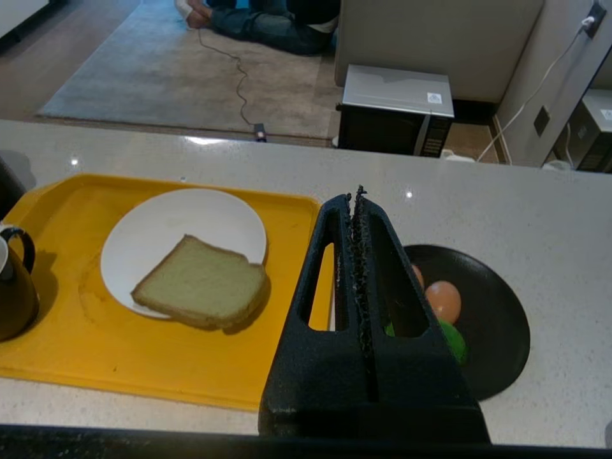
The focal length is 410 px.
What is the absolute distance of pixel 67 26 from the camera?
271.5cm

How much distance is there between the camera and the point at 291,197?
1.946 feet

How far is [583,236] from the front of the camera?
0.580m

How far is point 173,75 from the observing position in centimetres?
234.1

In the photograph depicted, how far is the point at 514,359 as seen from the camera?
44.3 cm

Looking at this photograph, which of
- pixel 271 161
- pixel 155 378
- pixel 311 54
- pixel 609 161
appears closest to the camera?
pixel 155 378

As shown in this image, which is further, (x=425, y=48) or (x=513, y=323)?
(x=425, y=48)

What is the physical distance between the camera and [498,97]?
2.106 m

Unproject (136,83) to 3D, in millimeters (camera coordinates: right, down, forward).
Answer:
(-942, -812, 2277)

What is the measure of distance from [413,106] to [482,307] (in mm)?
1481

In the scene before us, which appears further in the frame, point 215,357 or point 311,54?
point 311,54

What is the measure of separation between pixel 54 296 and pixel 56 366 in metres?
0.094

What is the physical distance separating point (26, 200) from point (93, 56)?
2329 millimetres

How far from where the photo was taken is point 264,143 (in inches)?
27.16

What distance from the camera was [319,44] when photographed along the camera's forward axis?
100.10 inches

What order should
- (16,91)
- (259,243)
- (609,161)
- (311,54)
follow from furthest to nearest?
(311,54)
(16,91)
(609,161)
(259,243)

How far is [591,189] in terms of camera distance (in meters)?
0.645

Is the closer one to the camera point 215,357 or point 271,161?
point 215,357

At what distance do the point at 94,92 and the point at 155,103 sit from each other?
14.41 inches

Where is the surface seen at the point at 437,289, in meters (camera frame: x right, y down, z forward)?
(0.150, 0.068, 0.464)

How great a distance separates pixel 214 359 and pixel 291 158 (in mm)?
348

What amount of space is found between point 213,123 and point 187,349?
69.53 inches

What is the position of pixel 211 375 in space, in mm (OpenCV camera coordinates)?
(-101, 156, 440)
